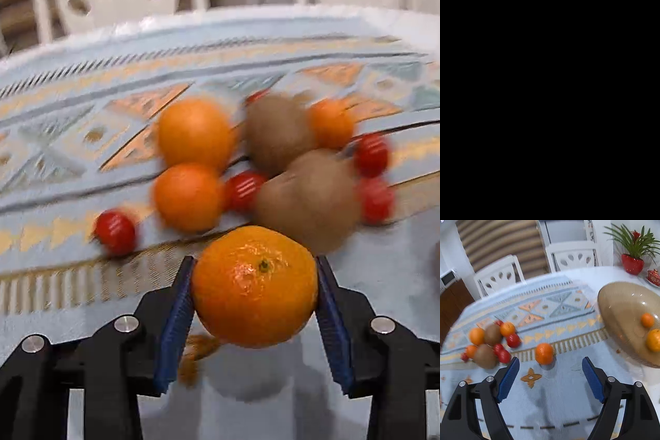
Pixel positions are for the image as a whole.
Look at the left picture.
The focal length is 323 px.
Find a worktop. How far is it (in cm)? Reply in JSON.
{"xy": [19, 268], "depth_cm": 17.0}
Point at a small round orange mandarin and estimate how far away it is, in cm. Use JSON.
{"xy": [254, 287], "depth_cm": 9.1}
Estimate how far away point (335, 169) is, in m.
0.17
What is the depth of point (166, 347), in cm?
7.1
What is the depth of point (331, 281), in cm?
10.0
